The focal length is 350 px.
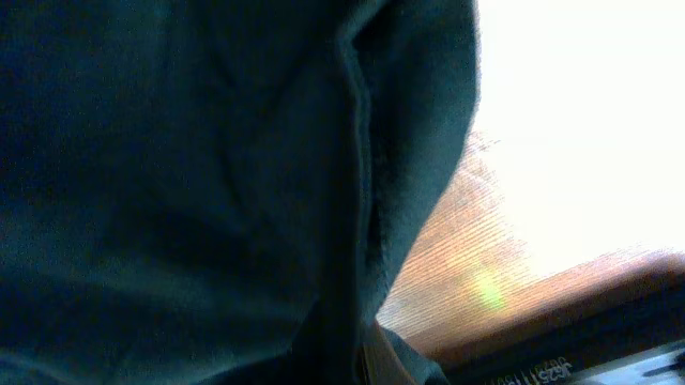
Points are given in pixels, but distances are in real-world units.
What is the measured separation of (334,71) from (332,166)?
0.034m

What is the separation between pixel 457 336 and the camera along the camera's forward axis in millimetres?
198

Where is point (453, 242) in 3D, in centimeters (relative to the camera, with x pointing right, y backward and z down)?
(5.2, -15.9, 2.3)

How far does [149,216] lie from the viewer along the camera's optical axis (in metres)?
0.149

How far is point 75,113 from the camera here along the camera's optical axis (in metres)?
0.123

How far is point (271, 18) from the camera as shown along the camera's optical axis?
105 mm

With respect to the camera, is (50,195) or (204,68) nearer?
(204,68)

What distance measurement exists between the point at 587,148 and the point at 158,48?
0.513 ft

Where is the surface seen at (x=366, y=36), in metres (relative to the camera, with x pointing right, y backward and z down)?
(0.009, -0.108, -0.048)

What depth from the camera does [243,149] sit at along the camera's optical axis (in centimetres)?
13.2

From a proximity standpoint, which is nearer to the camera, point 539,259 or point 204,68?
point 204,68

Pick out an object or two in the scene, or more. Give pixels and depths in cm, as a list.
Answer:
- black garment (194, 182): 14.0 cm

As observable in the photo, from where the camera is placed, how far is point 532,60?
113mm

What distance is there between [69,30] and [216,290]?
0.118 metres

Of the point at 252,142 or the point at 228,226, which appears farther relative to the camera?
the point at 228,226

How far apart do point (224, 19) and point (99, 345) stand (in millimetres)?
184

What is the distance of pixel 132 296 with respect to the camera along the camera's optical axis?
17.2 cm

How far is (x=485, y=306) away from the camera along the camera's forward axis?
184 millimetres
